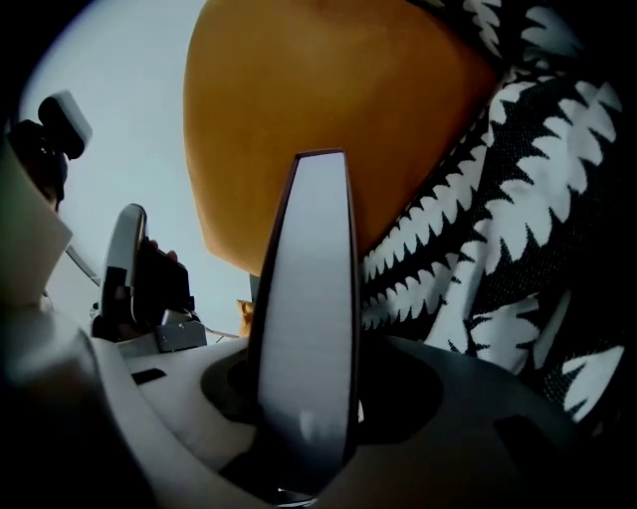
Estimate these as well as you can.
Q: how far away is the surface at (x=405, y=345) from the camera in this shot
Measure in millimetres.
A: Its depth is about 69 millimetres.
